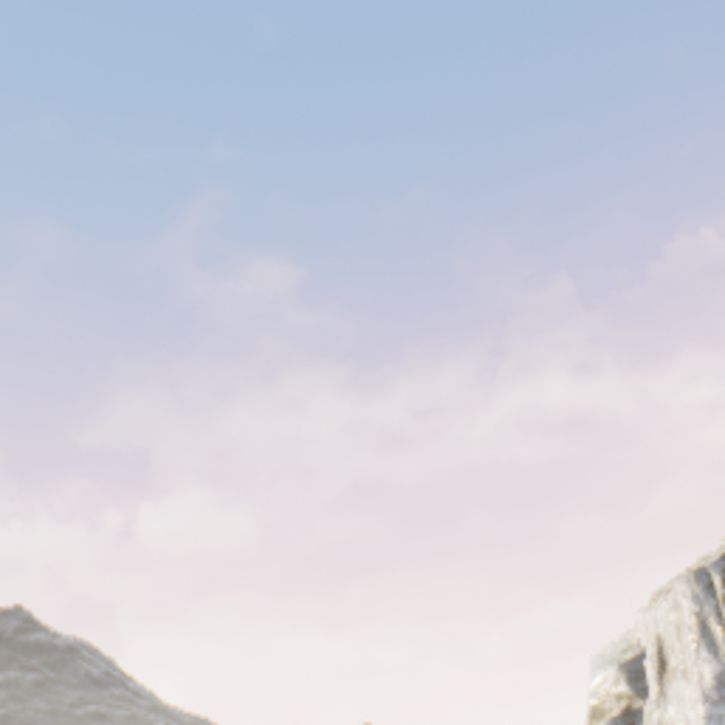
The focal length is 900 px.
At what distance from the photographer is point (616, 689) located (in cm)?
4338

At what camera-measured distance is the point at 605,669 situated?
44.8m

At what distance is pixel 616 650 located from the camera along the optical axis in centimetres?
4661

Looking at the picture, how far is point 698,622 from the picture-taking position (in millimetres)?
37004
